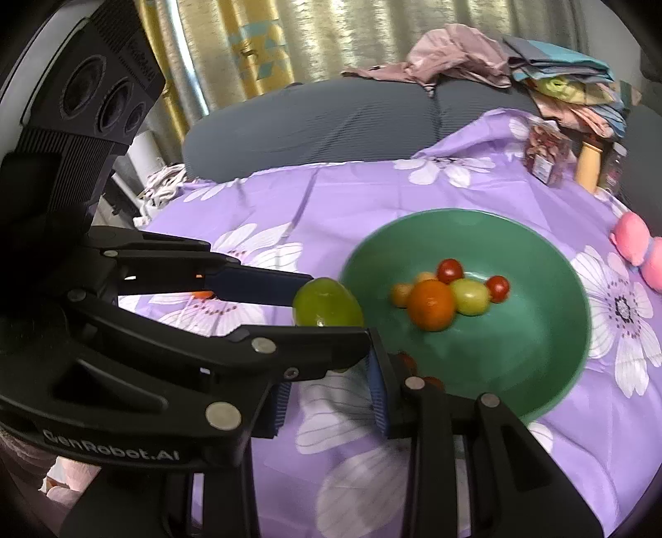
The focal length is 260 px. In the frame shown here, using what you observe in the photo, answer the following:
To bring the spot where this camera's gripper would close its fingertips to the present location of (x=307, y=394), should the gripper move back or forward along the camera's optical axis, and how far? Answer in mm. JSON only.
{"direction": "forward", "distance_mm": 48}

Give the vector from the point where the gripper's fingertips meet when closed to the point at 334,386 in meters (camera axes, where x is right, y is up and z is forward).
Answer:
(0.000, -0.047, 0.043)

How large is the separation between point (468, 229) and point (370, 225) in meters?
0.142

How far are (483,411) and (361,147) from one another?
0.596 metres

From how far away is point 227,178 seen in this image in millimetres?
663

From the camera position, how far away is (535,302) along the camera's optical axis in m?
0.186

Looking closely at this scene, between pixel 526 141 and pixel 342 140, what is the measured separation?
439 millimetres

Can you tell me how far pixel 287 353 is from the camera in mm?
70

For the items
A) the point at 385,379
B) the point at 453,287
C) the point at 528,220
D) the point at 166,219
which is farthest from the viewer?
the point at 166,219

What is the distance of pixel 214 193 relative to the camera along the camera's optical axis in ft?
1.884

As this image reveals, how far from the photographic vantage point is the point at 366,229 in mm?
337

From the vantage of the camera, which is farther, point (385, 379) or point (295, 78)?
point (295, 78)

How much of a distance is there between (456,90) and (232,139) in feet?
1.978

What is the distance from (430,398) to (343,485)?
4.44 inches

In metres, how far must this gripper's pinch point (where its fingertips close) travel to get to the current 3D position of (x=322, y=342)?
0.050

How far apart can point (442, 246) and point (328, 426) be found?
0.200 metres

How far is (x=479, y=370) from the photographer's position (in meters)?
0.179

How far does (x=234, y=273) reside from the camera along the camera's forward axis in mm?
114

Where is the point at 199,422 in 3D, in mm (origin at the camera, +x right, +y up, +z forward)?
(-24, -27, 35)

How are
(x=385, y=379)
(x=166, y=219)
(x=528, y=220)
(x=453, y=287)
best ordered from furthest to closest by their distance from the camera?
(x=166, y=219)
(x=528, y=220)
(x=453, y=287)
(x=385, y=379)

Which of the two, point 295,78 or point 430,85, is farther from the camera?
point 295,78

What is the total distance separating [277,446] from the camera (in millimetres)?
160

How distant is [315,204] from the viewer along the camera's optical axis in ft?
1.386

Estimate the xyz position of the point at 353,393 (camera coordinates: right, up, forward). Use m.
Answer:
(0.016, -0.089, 0.169)

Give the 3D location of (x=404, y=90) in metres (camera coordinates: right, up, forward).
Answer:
(0.166, 0.419, 0.467)

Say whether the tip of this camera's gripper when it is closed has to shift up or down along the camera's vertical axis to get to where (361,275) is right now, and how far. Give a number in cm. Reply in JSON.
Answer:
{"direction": "up", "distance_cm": 3.3}
